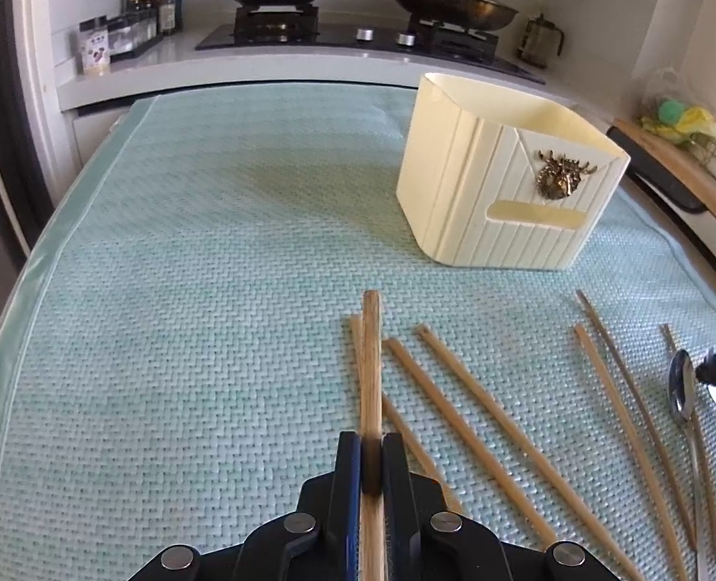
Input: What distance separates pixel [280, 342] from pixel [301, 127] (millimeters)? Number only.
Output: 337
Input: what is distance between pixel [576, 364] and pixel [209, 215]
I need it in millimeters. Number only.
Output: 312
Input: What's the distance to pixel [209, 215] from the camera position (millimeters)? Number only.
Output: 317
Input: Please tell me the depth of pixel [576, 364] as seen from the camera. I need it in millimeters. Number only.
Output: 251
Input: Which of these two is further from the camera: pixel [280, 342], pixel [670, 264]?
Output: pixel [670, 264]
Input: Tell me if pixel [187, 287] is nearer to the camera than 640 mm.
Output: yes
